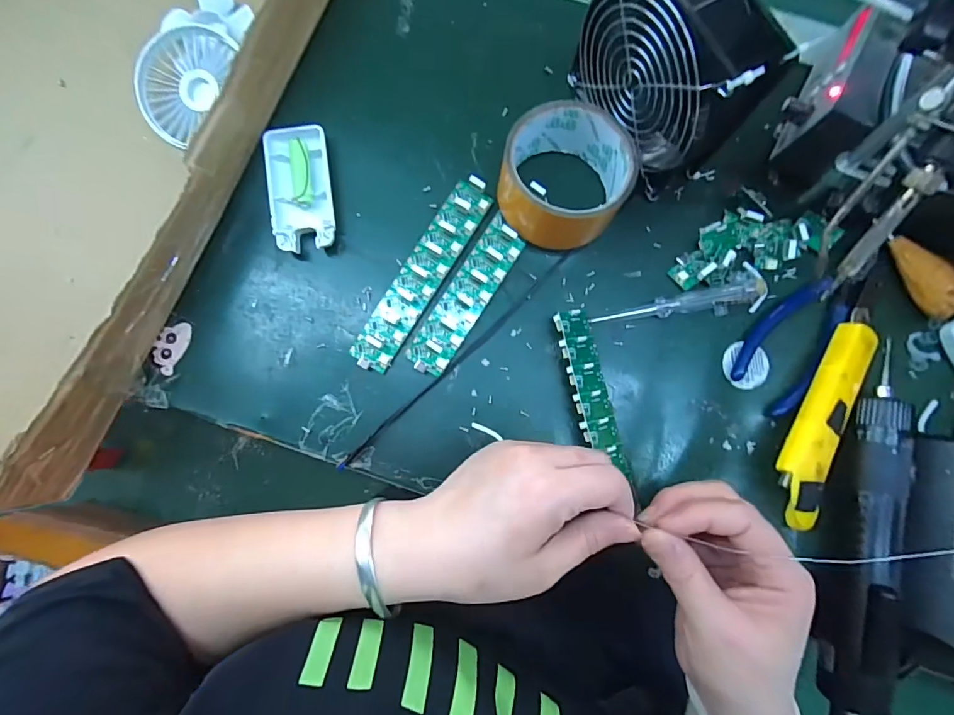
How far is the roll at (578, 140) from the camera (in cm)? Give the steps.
Edge pixels: (566, 99), (566, 250)
Actual size across the line of sight ~ 10.8 cm
Size in pixels = 250 - 99 = 151 px
Focal length ~ 450 px
Depth = focal length * actual size / size in pixels = 450 * 10.8 / 151 = 32.2 cm
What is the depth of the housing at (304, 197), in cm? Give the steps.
Edge pixels: (283, 127), (299, 254)
Actual size across the line of sight ~ 9.7 cm
Size in pixels = sqrt((299 - 283)**2 + (254 - 127)**2) = 128 px
Depth = focal length * actual size / size in pixels = 450 * 9.7 / 128 = 34.1 cm
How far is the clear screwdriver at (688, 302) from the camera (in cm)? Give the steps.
Edge pixels: (590, 323), (762, 279)
Actual size across the line of sight ~ 12.9 cm
Size in pixels = sqrt((762 - 590)**2 + (323 - 279)**2) = 178 px
Depth = focal length * actual size / size in pixels = 450 * 12.9 / 178 = 32.6 cm
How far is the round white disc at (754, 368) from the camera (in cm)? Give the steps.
Edge pixels: (741, 340), (741, 390)
Actual size across the line of sight ~ 3.6 cm
Size in pixels = 390 - 340 = 50 px
Depth = focal length * actual size / size in pixels = 450 * 3.6 / 50 = 32.4 cm
